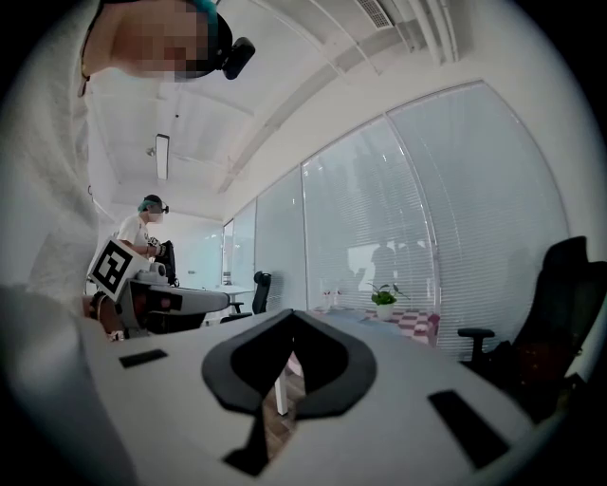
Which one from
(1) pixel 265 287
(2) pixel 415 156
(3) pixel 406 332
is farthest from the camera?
(1) pixel 265 287

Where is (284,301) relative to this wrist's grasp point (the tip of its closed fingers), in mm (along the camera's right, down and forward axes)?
(-156, 652, 1518)

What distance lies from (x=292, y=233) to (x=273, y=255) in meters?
0.442

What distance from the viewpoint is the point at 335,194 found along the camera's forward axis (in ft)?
4.190

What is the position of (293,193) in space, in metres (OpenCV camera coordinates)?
(-0.052, -0.601, 1.701)

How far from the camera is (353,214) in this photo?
44.66 inches

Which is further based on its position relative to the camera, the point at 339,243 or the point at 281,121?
the point at 281,121

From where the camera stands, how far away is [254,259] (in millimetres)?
2224

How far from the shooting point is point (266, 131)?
7.145 ft

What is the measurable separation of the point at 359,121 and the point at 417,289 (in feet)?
5.058

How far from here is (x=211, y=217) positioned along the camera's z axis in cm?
354.4

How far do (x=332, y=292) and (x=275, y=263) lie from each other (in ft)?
3.061

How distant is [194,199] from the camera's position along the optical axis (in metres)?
3.288

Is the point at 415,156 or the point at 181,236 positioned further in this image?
the point at 181,236

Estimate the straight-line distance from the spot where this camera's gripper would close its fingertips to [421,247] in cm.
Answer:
103.7

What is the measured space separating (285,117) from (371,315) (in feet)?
9.514

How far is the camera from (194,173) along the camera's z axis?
9.442 ft

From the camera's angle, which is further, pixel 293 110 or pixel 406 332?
pixel 293 110

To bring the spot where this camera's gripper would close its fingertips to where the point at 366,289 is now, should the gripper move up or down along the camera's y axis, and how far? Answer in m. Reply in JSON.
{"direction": "down", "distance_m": 0.301}

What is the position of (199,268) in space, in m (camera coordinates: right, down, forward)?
(-2.430, 0.646, 3.119)

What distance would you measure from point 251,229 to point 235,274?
1.081 meters

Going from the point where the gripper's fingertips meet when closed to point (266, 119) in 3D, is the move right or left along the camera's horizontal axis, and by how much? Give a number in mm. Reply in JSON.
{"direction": "left", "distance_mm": 500}

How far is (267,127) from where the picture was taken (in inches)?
82.85

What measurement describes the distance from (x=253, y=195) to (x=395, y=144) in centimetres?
224.3

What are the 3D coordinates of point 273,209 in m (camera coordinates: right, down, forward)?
(-0.340, -0.464, 1.974)

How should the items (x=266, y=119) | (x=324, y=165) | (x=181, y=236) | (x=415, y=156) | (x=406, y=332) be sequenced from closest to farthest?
(x=406, y=332)
(x=415, y=156)
(x=324, y=165)
(x=266, y=119)
(x=181, y=236)

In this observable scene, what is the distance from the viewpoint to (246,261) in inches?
96.20
